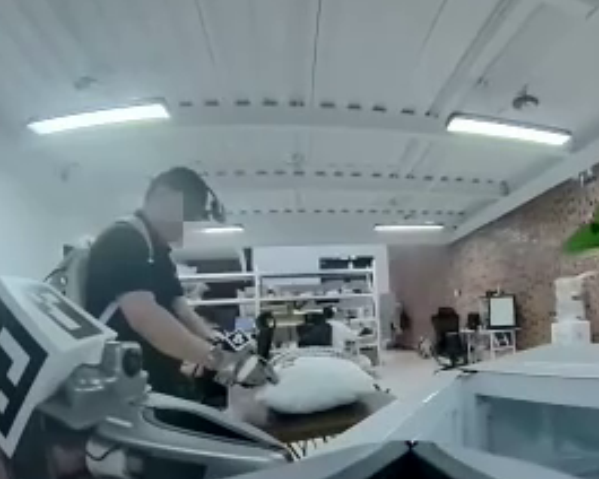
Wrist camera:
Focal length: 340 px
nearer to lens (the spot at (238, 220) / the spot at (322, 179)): the spot at (322, 179)
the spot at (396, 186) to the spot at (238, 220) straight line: 7.7 ft
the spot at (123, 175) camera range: 14.4 ft
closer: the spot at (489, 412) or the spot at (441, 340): the spot at (489, 412)
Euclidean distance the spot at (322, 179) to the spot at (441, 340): 9.1 ft
